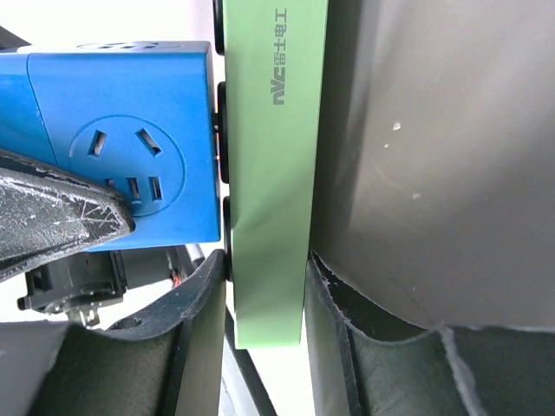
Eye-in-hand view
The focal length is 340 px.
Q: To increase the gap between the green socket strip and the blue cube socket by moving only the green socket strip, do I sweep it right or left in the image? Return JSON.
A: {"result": "right"}
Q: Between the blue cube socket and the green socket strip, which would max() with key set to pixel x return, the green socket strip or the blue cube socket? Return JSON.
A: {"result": "the green socket strip"}
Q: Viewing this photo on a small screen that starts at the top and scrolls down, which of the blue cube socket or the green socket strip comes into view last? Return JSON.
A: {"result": "the blue cube socket"}
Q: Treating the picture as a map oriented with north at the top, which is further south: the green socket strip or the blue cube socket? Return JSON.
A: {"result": "the blue cube socket"}
